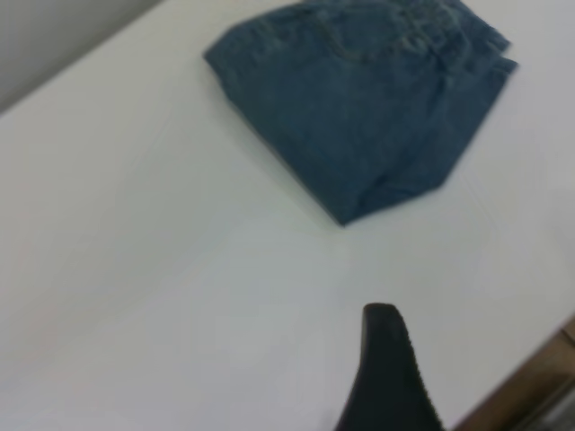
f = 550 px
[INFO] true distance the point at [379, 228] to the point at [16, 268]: 379 millimeters
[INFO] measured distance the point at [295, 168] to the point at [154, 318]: 207 millimeters
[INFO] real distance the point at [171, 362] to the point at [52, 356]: 119 millimeters
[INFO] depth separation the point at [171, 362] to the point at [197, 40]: 114 millimeters
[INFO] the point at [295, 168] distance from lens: 568 millimeters
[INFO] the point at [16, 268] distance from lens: 579 millimeters
